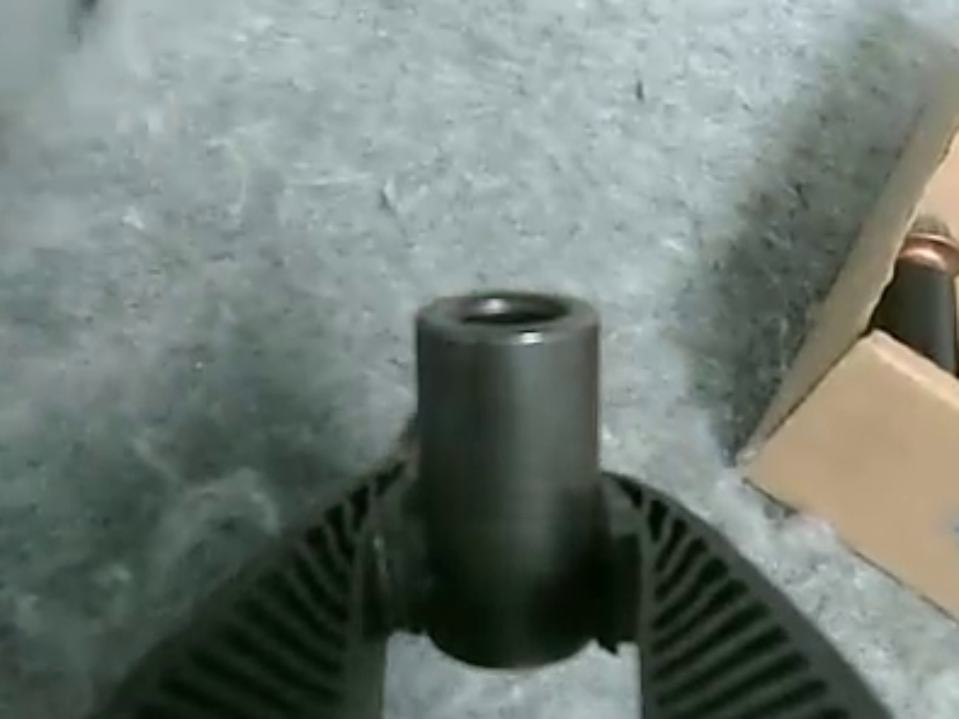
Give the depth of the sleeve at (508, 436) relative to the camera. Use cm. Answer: I'd estimate 11 centimeters.
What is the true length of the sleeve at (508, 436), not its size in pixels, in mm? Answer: About 40 millimeters, I think.
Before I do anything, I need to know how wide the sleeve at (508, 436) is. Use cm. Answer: I'd put it at 2 centimeters.
